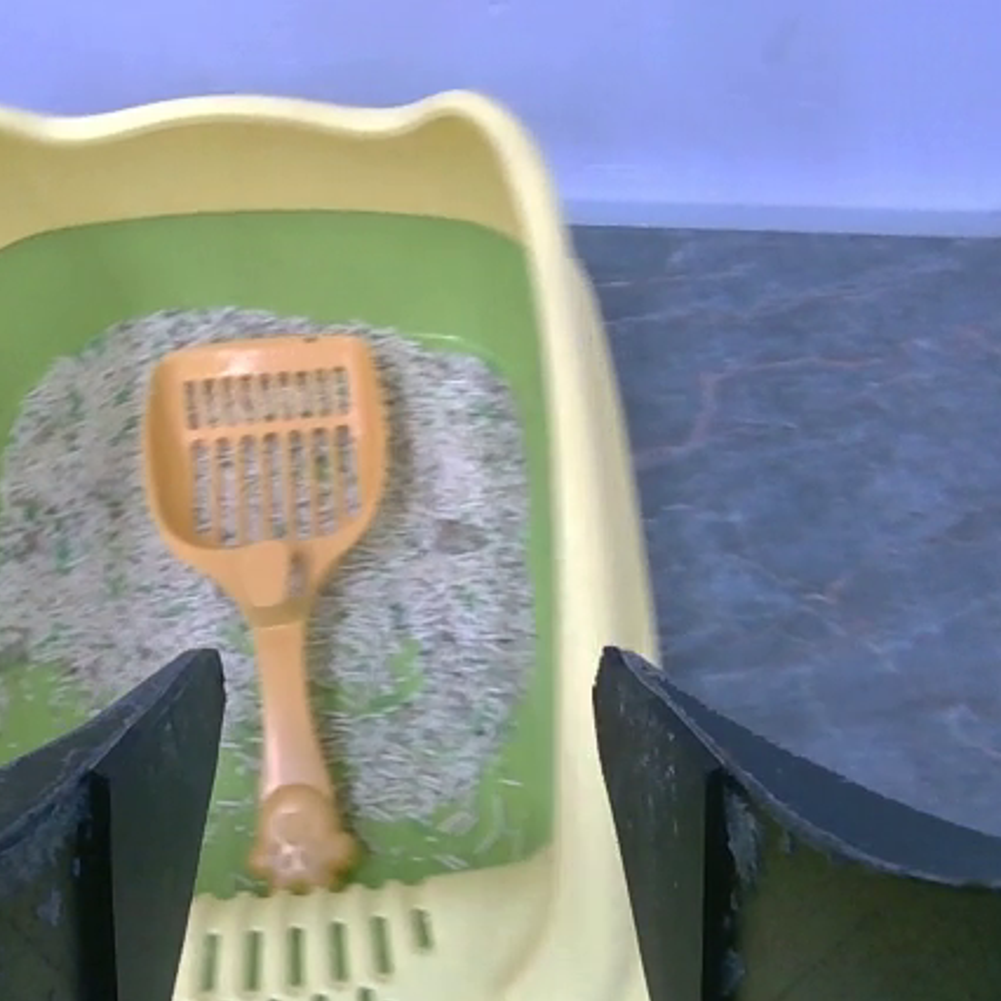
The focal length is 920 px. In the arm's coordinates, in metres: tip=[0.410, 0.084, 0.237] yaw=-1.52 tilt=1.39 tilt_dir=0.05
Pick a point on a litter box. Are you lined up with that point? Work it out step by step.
Litter box: at (478, 992)
Spot straight below the gripper: (418, 893)
Offset right in the image ≈ 0.016 m
Offset up in the image ≈ -0.040 m
Image right, in the arm's axes = (cos(yaw), sin(yaw)) = (cos(-1.52), sin(-1.52)) = (0.051, -0.999)
Image up, in the arm's axes = (-sin(yaw), cos(yaw)) = (0.999, 0.051)
Move = offset right * image right + offset up * image up = 0.016 * (0.051, -0.999) + (-0.040) * (0.999, 0.051) = (-0.039, -0.018) m
Target = tip + move = (0.410, 0.084) + (-0.039, -0.018) = (0.371, 0.066) m
Length of the move = sqrt((-0.039)^2 + (-0.018)^2) = 0.043 m
Lined up (within 0.02 m)? 0.043 >= 0.02, so no
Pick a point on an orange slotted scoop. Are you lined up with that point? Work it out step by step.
Orange slotted scoop: at (264, 435)
Spot straight below the gripper: (418, 893)
Offset right in the image ≈ -0.067 m
Offset up in the image ≈ 0.197 m
Image right, in the arm's axes = (cos(yaw), sin(yaw)) = (cos(-1.52), sin(-1.52)) = (0.051, -0.999)
Image up, in the arm's axes = (-sin(yaw), cos(yaw)) = (0.999, 0.051)
Move = offset right * image right + offset up * image up = -0.067 * (0.051, -0.999) + 0.197 * (0.999, 0.051) = (0.193, 0.077) m
Target = tip + move = (0.410, 0.084) + (0.193, 0.077) = (0.603, 0.161) m
Length of the move = sqrt(0.193^2 + 0.077^2) = 0.208 m
Lined up (within 0.02 m)? 0.208 >= 0.02, so no
